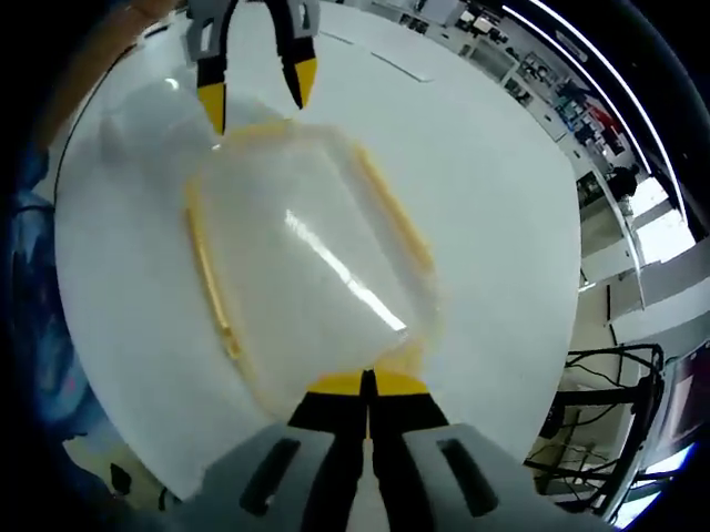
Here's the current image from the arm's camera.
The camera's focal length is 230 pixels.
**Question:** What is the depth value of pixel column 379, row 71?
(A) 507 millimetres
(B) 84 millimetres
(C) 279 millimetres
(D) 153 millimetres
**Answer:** (C)

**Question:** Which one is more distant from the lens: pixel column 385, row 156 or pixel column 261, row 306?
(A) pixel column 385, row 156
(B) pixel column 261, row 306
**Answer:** (A)

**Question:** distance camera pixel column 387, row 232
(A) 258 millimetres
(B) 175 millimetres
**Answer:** (B)

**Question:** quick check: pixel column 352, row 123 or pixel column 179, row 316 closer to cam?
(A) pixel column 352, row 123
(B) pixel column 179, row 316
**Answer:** (B)

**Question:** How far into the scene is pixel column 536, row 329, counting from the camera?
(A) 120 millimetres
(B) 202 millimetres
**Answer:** (B)

